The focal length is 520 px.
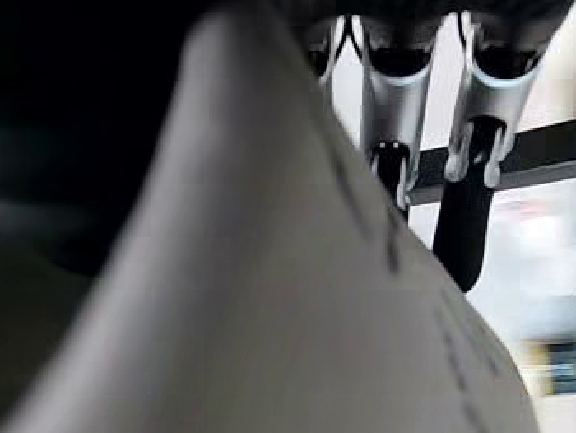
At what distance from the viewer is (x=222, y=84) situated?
1.95 inches

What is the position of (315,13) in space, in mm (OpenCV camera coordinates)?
(3, -20, 55)

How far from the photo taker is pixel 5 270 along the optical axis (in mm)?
52

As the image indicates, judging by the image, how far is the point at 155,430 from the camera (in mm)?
39

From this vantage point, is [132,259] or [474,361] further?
[474,361]

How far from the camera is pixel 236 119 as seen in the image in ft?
0.163

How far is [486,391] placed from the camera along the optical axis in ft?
0.235

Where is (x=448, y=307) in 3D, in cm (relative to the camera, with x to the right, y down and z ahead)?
(2.2, 1.3, 7.0)

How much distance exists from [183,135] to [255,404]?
0.083 ft

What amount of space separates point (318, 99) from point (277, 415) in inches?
1.30

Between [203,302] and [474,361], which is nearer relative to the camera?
[203,302]

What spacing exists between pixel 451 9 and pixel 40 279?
0.166 feet

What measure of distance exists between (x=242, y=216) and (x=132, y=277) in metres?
0.011

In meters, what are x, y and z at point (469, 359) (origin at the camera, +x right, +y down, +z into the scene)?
(0.026, 0.020, 0.071)

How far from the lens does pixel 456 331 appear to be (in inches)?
2.75

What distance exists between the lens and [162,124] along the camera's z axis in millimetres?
49

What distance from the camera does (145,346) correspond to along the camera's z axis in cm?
4.2

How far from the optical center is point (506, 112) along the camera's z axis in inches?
4.55
